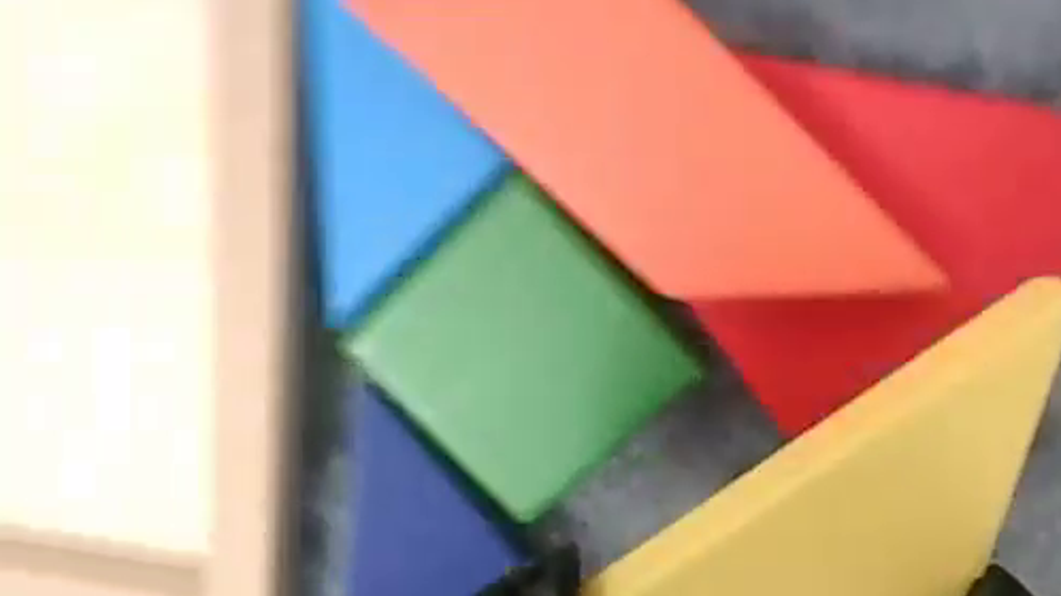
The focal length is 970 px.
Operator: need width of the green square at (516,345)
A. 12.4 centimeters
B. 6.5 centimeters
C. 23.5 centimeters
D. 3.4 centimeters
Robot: D
